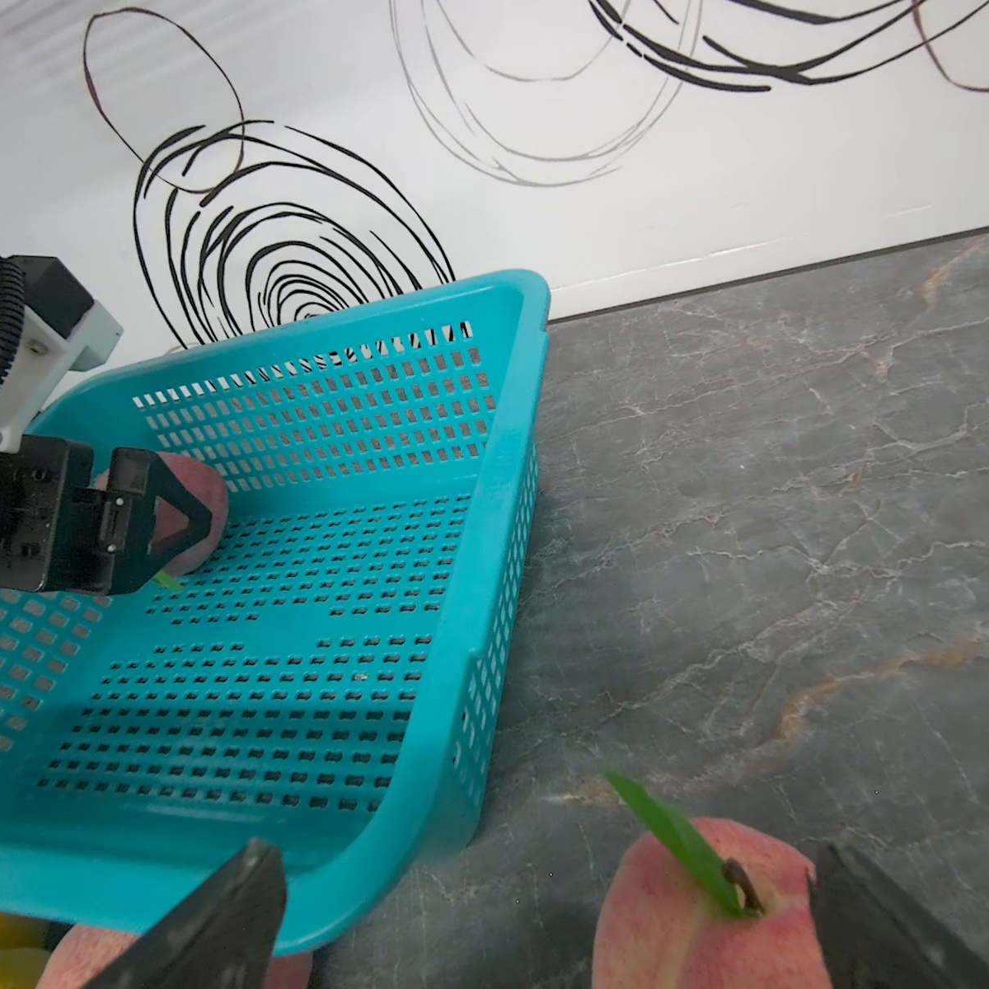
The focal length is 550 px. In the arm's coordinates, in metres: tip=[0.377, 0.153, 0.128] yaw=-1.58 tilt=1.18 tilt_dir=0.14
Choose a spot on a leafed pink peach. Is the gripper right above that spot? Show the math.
Leafed pink peach: at (691, 923)
Where the gripper would land: (637, 868)
Error right in the image ≈ 0.012 m
Error up in the image ≈ -0.011 m
Image right, in the arm's axes = (cos(yaw), sin(yaw)) = (cos(-1.58), sin(-1.58)) = (-0.009, -1.000)
Image up, in the arm's axes = (-sin(yaw), cos(yaw)) = (1.000, -0.009)
Move = error right × image right + error up × image up = 0.012 × (-0.009, -1.000) + (-0.011) × (1.000, -0.009) = (-0.011, -0.012) m
Target = tip + move = (0.377, 0.153) + (-0.011, -0.012) = (0.366, 0.141) m
Distance to move = √((-0.011)² + (-0.012)²) = 0.016 m
Lined up (within 0.02 m)? 0.016 < 0.02, so yes
